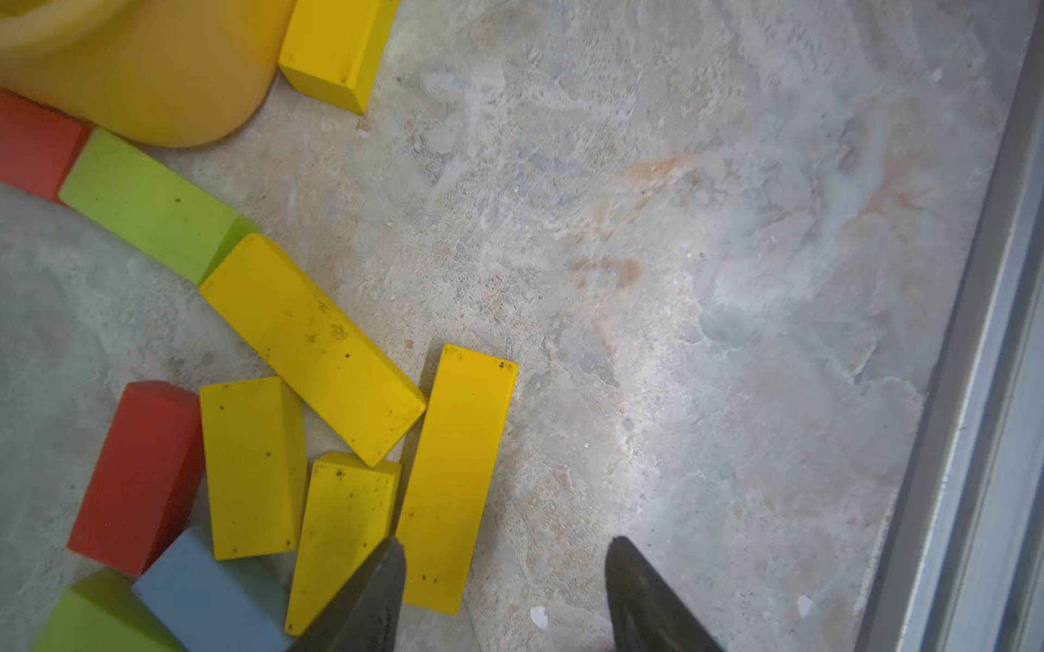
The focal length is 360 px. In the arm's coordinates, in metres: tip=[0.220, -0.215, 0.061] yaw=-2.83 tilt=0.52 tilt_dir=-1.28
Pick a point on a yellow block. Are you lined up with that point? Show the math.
Yellow block: pixel (273, 304)
Where the gripper would land: (506, 482)
Offset right in the image ≈ -0.080 m
Offset up in the image ≈ 0.064 m
Image right, in the arm's axes = (cos(yaw), sin(yaw)) = (cos(-2.83), sin(-2.83)) = (-0.952, -0.307)
Image up, in the arm's axes = (-sin(yaw), cos(yaw)) = (0.307, -0.952)
Move = offset right × image right + offset up × image up = -0.080 × (-0.952, -0.307) + 0.064 × (0.307, -0.952) = (0.096, -0.036) m
Target = tip + move = (0.220, -0.215) + (0.096, -0.036) = (0.316, -0.251) m
Length of the move = √(0.096² + (-0.036)²) = 0.103 m
Lined up (within 0.02 m)? 0.103 ≥ 0.02, so no
